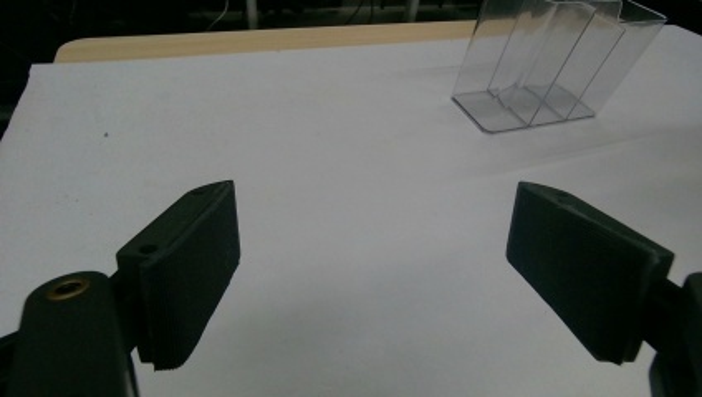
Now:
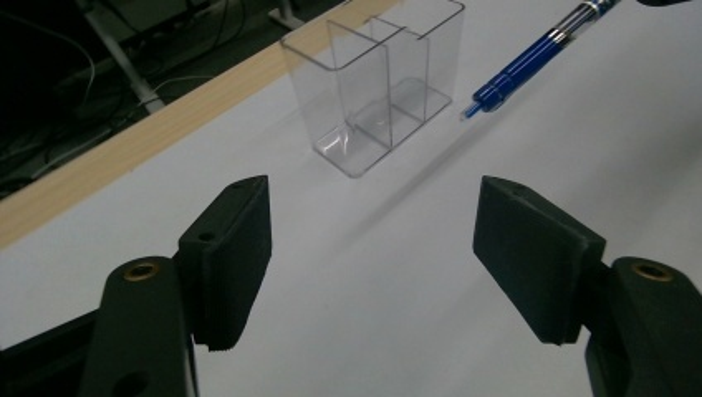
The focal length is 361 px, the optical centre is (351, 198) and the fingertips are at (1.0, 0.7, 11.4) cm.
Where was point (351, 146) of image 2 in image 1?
[490, 110]
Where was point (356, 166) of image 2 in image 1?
[491, 125]
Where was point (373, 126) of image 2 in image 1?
[515, 104]
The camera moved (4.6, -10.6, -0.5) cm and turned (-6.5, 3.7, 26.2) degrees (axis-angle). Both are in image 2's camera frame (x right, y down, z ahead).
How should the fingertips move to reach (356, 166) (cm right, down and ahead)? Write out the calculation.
Match in image 1: (491, 125)
Lens distortion: small
Corrected for the turn = (491, 125) rotated by (6.5, -3.7, -26.2) degrees = (414, 33)
Parallax in y = 33 - 166 = -133 px
Pixels from centre = 33 - 198 = -165 px
Depth = (focal length * move down - pixels from centre * move ahead) / parallax = (361 * (-10.6) - (-165) * (-0.5)) / (-133) = (-3826.6 - 82.5) / (-133) = -3909.1 / (-133) = 29.4 cm
Right of the camera = (x - centre x) * depth / focal length = (356 - 351) * 29.4 / 361 = 0.4 cm
Down from the camera = (y - centre y) * depth / focal length = (166 - 198) * 29.4 / 361 = -2.6 cm
Offset = (right, down, depth) - fingertips = (0.4, -2.6, 29.4) - (1.0, 0.7, 11.4) = (-0.6, -3.3, 18.0) cm
Between the fingers? no
